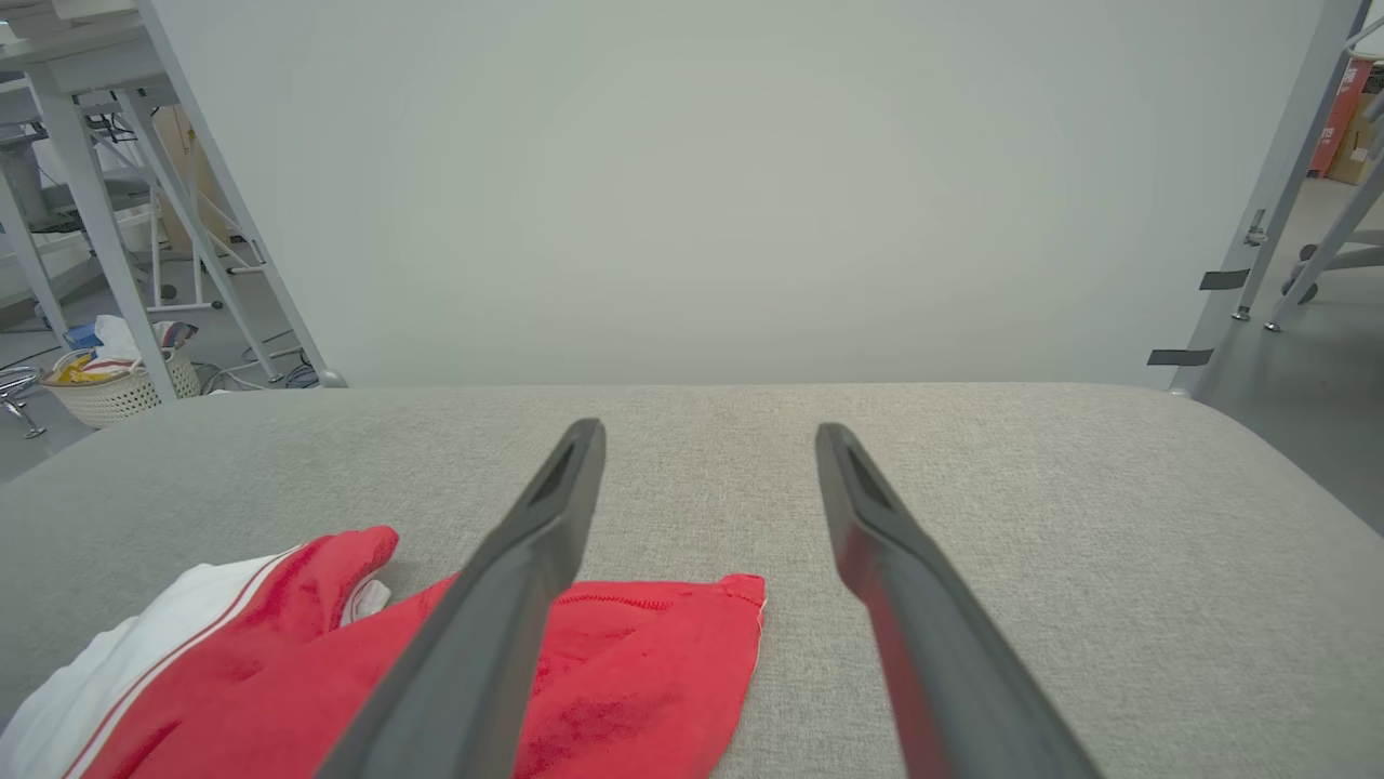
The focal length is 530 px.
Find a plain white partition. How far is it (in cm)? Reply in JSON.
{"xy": [702, 194], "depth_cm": 58.5}
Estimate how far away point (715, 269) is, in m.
0.630
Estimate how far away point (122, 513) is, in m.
0.373
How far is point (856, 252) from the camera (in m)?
0.592
